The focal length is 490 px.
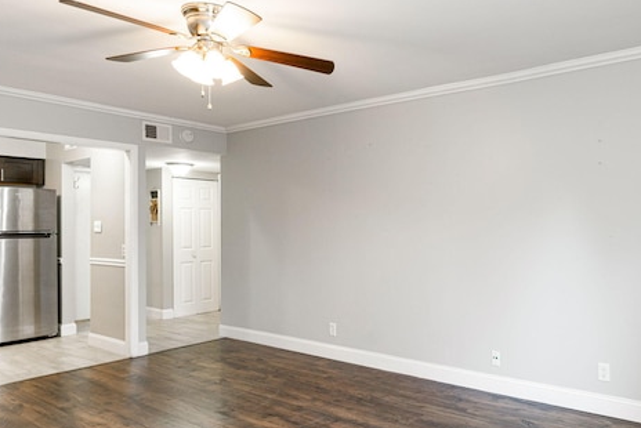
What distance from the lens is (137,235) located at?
521cm

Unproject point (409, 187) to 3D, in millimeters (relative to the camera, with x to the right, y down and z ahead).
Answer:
(805, -240, 4440)

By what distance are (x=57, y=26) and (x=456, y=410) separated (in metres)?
3.62

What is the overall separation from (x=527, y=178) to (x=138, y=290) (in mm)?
3938

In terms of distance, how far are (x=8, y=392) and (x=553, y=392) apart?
4.32 metres

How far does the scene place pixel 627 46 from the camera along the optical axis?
325 cm

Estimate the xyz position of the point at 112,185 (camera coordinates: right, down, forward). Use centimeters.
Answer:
(-231, -31, 556)

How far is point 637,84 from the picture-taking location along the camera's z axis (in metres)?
3.33

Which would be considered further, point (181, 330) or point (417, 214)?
point (181, 330)

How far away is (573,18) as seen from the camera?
2.83m

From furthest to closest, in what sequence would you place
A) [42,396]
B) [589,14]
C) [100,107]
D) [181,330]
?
[181,330], [100,107], [42,396], [589,14]

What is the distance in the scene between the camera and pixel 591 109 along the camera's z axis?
138 inches

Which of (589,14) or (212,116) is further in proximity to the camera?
(212,116)

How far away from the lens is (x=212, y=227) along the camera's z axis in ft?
26.2

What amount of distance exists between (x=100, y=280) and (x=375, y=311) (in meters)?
3.20

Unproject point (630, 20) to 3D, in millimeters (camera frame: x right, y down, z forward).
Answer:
(1789, -1117, 2844)

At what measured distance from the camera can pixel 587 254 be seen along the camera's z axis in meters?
3.48

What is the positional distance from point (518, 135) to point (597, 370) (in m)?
1.82

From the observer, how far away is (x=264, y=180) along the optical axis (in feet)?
18.5

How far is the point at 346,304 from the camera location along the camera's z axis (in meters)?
4.88

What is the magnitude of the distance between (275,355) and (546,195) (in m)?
3.06

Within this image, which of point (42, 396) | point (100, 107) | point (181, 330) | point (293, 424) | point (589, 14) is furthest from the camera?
point (181, 330)

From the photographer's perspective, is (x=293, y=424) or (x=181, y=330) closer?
(x=293, y=424)
